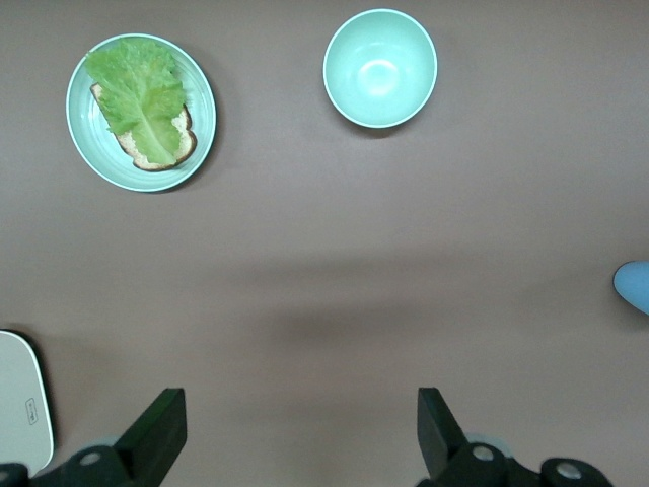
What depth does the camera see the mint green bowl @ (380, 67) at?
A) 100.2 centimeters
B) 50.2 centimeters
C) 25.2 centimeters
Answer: B) 50.2 centimeters
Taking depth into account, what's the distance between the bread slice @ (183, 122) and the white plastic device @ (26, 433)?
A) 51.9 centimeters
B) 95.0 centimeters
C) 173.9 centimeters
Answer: A) 51.9 centimeters
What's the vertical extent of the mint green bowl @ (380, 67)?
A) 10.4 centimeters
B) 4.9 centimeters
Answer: B) 4.9 centimeters
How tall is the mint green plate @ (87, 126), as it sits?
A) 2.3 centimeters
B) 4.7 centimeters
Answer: A) 2.3 centimeters
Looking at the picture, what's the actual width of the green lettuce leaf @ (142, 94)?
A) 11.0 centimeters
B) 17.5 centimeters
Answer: A) 11.0 centimeters
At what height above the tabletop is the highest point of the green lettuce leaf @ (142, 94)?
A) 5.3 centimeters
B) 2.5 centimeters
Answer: A) 5.3 centimeters
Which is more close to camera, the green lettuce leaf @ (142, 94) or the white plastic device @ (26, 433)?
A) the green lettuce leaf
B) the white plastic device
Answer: A) the green lettuce leaf
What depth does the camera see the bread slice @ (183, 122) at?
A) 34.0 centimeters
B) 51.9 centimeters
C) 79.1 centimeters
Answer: B) 51.9 centimeters
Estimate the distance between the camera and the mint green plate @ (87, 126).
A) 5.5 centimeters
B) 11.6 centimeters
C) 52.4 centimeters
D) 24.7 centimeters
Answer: C) 52.4 centimeters
